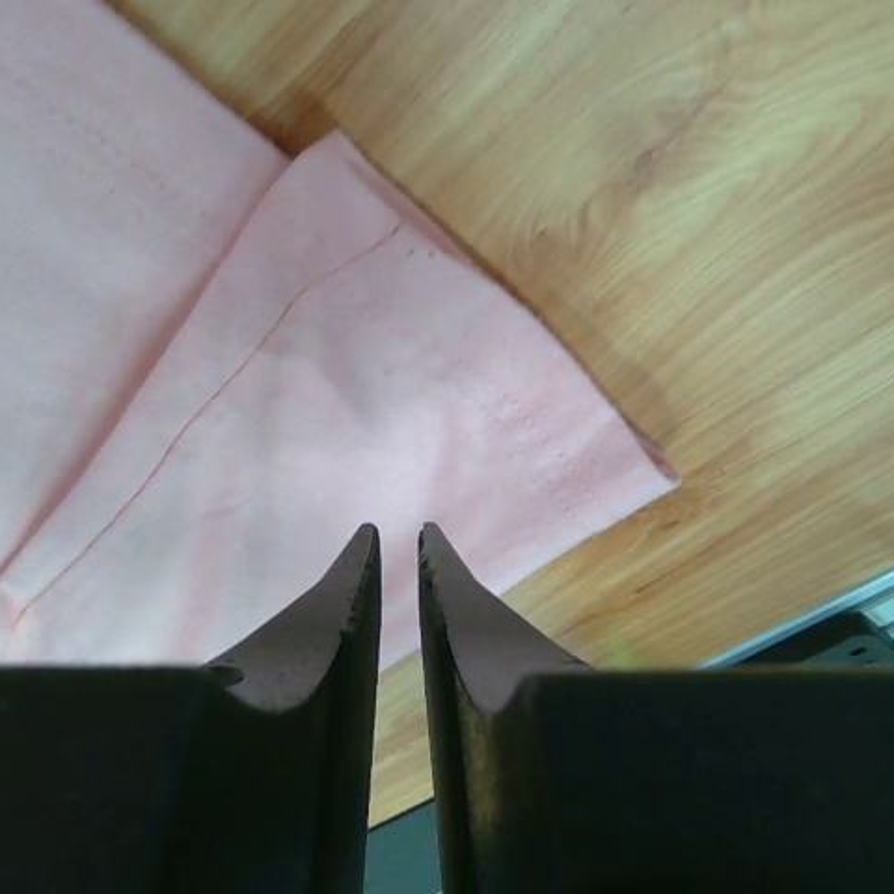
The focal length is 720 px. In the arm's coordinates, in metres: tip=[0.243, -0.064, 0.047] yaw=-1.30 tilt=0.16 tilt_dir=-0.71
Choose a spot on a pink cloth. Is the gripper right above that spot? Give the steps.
Pink cloth: pixel (138, 354)
Going straight down, the gripper lands at: (383, 435)
Offset right in the picture ≈ -0.050 m
Offset up in the picture ≈ 0.028 m
Picture right, in the arm's axes = (cos(yaw), sin(yaw)) = (cos(-1.30), sin(-1.30)) = (0.267, -0.964)
Picture up, in the arm's axes = (-sin(yaw), cos(yaw)) = (0.964, 0.267)
Move = offset right * picture right + offset up * picture up = -0.050 * (0.267, -0.964) + 0.028 * (0.964, 0.267) = (0.014, 0.056) m
New position = tip + move = (0.243, -0.064) + (0.014, 0.056) = (0.257, -0.008) m
Distance to move = sqrt(0.014^2 + 0.056^2) = 0.058 m
Lined up (within 0.02 m)? 0.058 >= 0.02, so no
